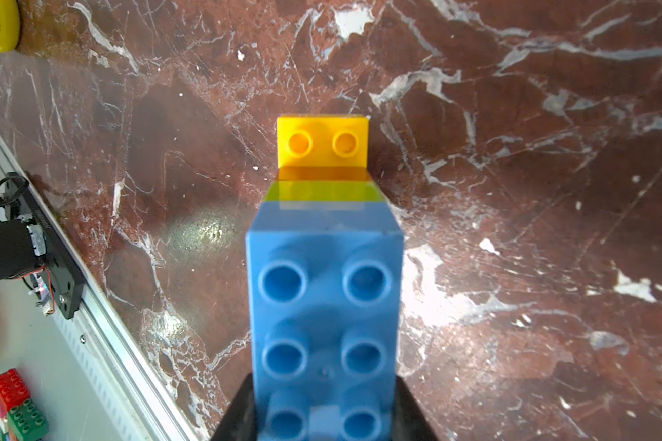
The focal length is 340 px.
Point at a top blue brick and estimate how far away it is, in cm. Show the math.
Position in the image: (323, 248)
Edge pixels: (252, 348), (396, 348)
Size in the image = 396 - 252 = 144 px
Real size: about 3.1 cm
Depth = focal length * real size / size in the image = 340 * 3.1 / 144 = 7.3 cm
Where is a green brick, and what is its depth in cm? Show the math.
Position in the image: (26, 422)
Edge pixels: (14, 406), (38, 439)
Size in the image = sqrt((38 - 14)^2 + (439 - 406)^2) = 41 px
Real size: about 6.3 cm
Depth = focal length * real size / size in the image = 340 * 6.3 / 41 = 52.2 cm
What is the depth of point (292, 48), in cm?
19.1
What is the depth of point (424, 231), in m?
0.17
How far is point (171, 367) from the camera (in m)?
0.31
